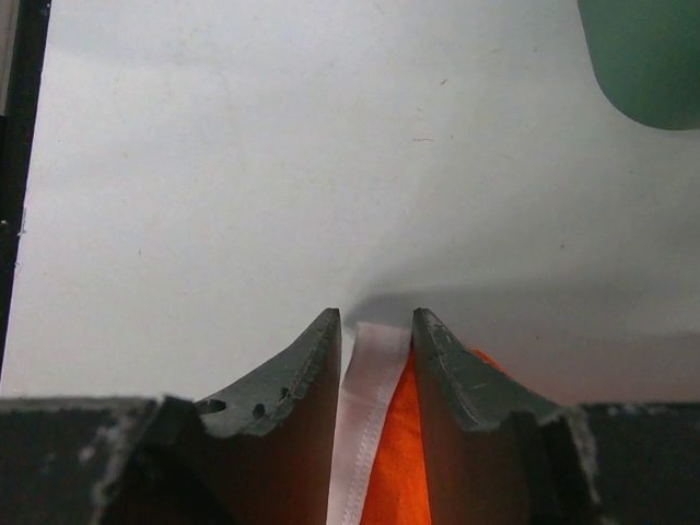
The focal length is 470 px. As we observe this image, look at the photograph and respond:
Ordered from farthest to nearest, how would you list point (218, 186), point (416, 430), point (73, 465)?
point (218, 186)
point (416, 430)
point (73, 465)

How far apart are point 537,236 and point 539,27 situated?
0.07m

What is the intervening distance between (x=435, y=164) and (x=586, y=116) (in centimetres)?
4.9

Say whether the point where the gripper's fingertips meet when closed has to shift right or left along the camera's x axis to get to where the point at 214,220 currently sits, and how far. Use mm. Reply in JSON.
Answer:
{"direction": "left", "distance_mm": 55}

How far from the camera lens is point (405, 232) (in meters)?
0.15

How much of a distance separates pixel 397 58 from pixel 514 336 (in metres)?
0.10

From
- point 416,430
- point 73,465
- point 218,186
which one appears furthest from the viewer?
point 218,186

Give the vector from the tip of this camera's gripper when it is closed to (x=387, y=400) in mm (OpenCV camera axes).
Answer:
(3, 25, -3)

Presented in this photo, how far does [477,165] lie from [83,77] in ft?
0.47

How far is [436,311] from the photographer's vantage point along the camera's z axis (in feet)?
0.50

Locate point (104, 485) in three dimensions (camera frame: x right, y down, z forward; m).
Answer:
(-0.016, 0.015, 0.032)

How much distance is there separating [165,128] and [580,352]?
0.16 m

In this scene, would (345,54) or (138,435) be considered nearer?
(138,435)

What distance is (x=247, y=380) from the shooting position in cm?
9.1

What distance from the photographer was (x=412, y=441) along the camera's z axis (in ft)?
0.47

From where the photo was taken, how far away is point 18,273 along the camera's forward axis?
0.582 feet

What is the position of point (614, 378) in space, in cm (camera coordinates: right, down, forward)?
(8.3, 3.6, 14.1)

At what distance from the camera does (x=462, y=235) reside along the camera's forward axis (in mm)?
150

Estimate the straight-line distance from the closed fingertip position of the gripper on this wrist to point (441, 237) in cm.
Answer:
3.3

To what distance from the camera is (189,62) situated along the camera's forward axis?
16.6 cm

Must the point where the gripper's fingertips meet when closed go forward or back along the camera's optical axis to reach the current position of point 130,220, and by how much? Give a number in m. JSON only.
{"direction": "forward", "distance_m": 0.021}

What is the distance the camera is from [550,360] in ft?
0.47

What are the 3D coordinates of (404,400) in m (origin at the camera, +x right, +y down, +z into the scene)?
(0.017, 0.043, 0.145)

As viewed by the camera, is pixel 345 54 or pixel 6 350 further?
pixel 6 350

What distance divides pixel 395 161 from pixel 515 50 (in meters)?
0.05

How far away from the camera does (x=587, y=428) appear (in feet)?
0.11

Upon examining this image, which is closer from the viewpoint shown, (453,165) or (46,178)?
(453,165)
